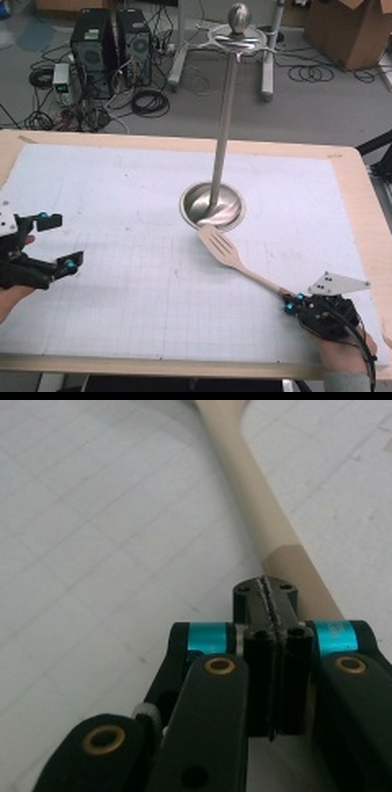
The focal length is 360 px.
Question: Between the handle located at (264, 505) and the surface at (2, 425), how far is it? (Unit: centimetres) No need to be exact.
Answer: about 14 centimeters

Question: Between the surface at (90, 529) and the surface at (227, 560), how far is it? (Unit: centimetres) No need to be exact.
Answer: about 6 centimeters

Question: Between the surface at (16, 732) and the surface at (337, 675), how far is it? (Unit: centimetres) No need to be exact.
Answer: about 9 centimeters

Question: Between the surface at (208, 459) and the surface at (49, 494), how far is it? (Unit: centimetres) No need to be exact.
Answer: about 7 centimeters

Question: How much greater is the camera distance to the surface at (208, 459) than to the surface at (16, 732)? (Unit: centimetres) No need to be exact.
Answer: about 5 centimeters

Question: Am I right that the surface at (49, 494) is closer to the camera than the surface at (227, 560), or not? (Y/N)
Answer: N

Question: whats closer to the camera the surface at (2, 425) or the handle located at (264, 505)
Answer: the handle located at (264, 505)

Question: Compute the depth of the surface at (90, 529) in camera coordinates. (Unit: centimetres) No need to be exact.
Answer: about 14 centimeters

